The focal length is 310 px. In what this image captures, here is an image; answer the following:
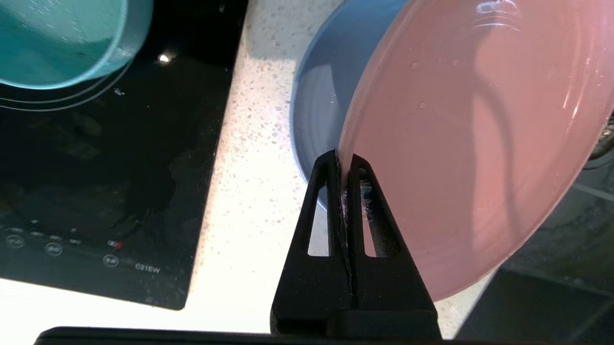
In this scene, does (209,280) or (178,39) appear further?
(209,280)

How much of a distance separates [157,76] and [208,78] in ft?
0.12

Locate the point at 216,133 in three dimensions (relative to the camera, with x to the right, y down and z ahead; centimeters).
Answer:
(-7.4, -3.2, 25.0)

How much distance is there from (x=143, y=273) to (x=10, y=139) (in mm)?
149

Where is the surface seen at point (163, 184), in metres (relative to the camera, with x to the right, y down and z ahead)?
(-0.122, 0.009, 0.261)

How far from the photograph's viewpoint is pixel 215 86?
0.776ft

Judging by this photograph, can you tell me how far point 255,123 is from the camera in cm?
25.2

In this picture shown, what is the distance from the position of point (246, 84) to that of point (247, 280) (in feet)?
0.62

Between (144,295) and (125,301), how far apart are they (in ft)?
0.07

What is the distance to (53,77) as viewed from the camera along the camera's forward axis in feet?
0.60

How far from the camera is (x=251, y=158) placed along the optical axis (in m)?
0.26

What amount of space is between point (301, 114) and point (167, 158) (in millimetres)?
115

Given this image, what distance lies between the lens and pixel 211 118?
0.24 metres

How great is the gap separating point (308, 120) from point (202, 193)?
0.11 metres

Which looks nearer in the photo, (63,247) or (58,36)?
(58,36)

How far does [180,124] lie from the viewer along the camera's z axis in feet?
0.80

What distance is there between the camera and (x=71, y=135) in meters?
0.24

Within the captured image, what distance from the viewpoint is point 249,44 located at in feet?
0.75

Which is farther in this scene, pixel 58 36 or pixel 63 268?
pixel 63 268

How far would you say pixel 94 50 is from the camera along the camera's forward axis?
21.4 cm

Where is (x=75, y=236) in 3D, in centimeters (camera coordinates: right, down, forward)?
(-20.4, 5.5, 27.0)
